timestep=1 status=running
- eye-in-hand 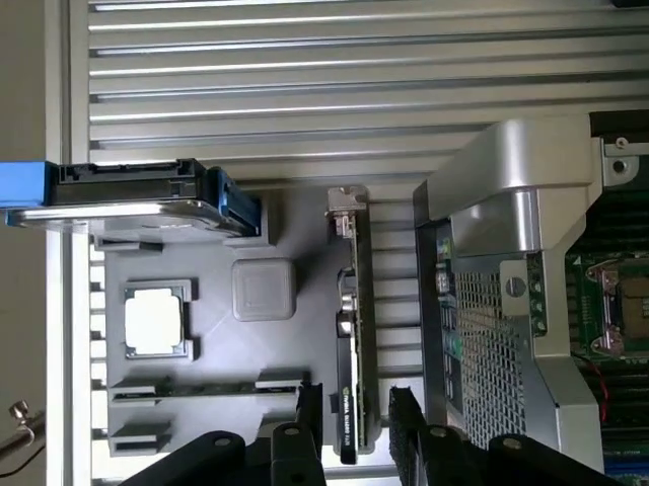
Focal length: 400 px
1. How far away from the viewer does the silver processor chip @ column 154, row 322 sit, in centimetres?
30.2
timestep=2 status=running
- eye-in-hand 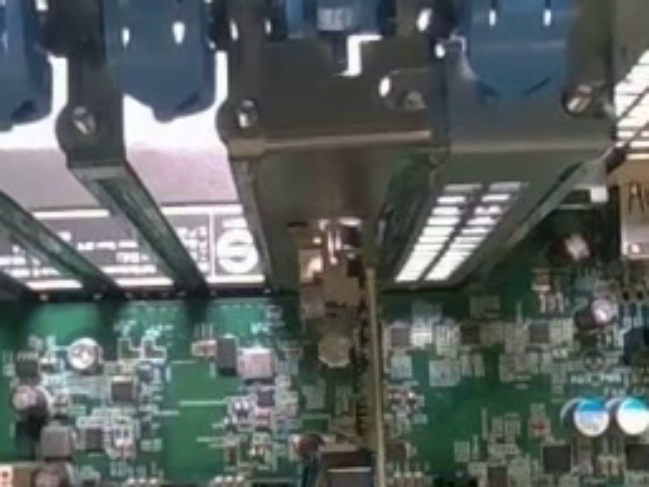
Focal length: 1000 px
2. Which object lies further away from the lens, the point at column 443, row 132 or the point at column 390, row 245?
point at column 390, row 245
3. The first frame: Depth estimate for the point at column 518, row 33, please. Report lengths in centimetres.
33.9
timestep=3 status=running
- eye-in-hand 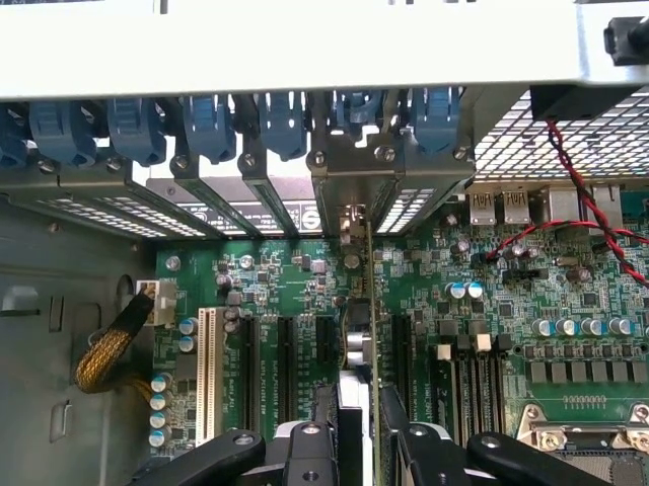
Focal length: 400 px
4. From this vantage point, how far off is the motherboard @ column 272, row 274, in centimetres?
22.2
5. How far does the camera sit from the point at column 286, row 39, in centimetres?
7.6
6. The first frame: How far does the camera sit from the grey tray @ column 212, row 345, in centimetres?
31.7
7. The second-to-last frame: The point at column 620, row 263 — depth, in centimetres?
23.2
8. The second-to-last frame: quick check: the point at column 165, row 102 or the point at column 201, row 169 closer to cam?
point at column 165, row 102
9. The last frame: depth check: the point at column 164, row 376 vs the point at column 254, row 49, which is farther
point at column 164, row 376
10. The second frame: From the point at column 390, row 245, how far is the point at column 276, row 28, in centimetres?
6.6
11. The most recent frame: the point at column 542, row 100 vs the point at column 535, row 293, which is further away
point at column 535, row 293
